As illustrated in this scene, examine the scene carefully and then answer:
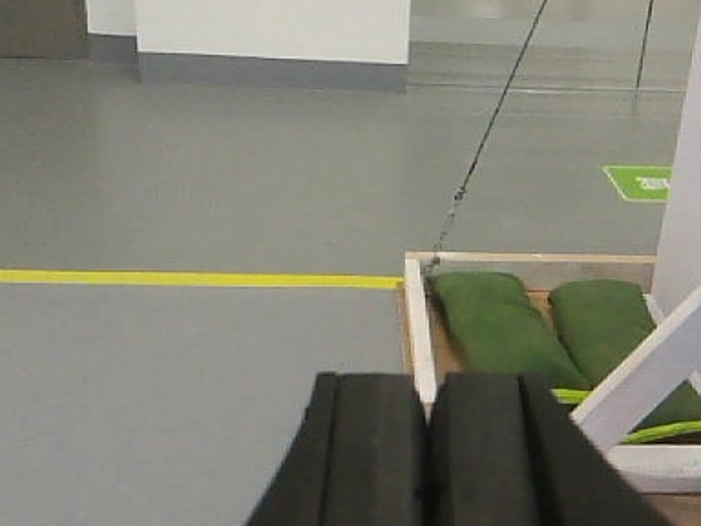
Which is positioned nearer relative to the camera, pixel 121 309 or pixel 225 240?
pixel 121 309

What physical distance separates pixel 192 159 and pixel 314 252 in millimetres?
671

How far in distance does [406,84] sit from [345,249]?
52.20 inches

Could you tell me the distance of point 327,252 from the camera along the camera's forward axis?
212.6 cm

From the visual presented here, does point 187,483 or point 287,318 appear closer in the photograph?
point 187,483

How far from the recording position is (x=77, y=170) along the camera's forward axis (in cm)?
253.0

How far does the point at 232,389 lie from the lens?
165.2cm

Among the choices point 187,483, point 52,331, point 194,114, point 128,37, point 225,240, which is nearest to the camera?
point 187,483

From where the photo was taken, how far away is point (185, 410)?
1.599 m

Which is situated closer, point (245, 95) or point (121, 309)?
point (121, 309)

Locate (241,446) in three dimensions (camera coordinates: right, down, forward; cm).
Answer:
(-17.4, 29.7, 151.8)

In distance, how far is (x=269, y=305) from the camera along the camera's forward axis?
1907 mm

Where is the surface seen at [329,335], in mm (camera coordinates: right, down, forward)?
(-40, 143, 1813)

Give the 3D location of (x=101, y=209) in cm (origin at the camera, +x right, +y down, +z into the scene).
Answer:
(-61.5, -13.6, 230.9)

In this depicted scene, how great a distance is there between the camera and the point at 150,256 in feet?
6.859

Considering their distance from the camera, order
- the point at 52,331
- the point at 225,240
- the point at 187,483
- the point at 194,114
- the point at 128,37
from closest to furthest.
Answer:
the point at 187,483, the point at 52,331, the point at 225,240, the point at 194,114, the point at 128,37

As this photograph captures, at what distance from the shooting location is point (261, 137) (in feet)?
9.178

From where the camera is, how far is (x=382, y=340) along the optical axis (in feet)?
5.916

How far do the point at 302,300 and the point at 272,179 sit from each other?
2.140 feet

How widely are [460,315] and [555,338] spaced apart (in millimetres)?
184

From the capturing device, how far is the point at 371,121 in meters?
2.966

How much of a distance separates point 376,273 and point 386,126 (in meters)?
0.992

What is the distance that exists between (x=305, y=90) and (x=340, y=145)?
0.575 meters
